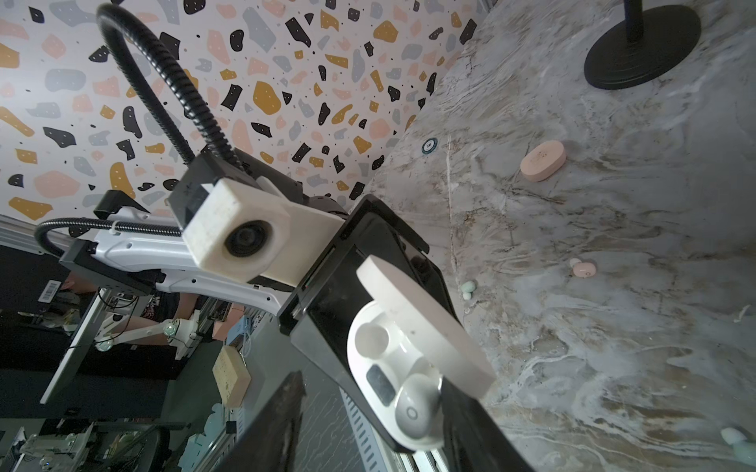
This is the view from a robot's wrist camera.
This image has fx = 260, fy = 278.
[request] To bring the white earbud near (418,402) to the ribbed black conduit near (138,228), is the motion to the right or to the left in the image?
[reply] left
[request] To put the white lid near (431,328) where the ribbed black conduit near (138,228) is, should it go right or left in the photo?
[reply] left
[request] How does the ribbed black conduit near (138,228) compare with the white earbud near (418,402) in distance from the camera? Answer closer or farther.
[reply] farther
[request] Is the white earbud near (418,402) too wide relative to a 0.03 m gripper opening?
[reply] No
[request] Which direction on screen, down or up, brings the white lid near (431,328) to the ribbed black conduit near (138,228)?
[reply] up
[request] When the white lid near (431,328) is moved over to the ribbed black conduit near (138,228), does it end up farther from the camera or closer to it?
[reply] farther
